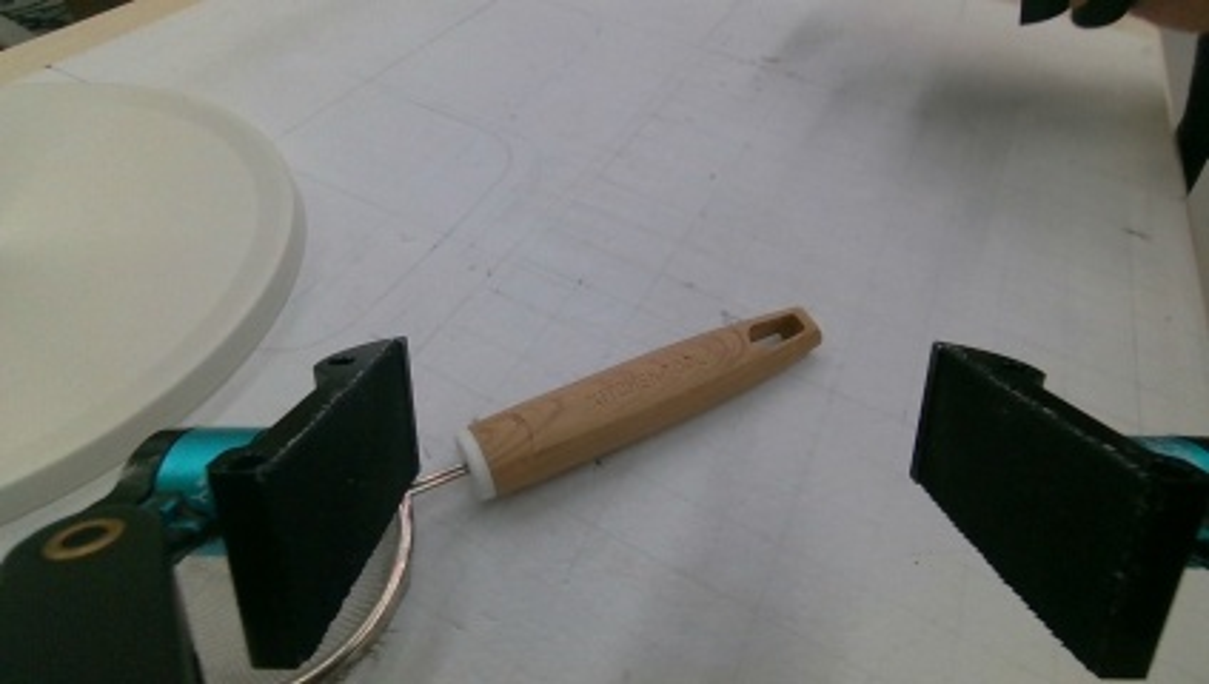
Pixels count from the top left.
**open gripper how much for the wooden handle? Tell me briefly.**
Just about 0.8 in.

